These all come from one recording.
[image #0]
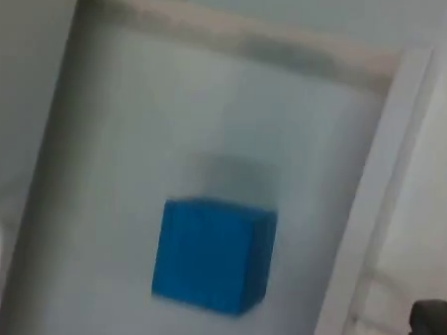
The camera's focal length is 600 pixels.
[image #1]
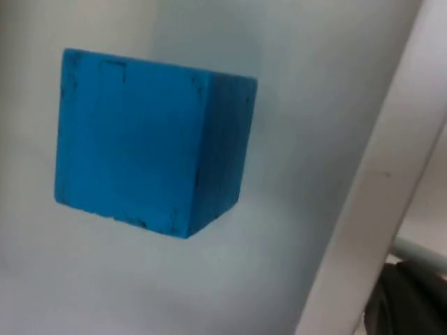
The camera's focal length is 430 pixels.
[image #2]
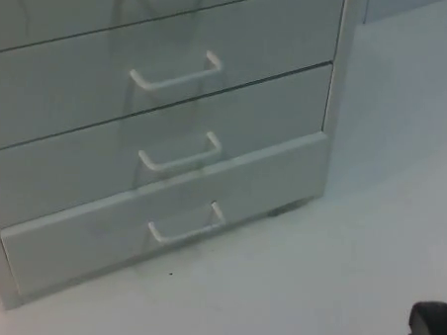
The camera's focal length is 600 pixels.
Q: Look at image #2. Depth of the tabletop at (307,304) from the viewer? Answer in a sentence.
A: The tabletop at (307,304) appears at a camera distance of 55.3 cm.
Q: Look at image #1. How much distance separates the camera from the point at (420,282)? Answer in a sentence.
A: Seen from the camera, the point at (420,282) lies at a depth of 10.3 cm.
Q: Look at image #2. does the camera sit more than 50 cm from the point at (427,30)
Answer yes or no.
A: Yes
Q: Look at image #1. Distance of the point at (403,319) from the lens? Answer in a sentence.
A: The point at (403,319) sits 8.8 cm from the camera.
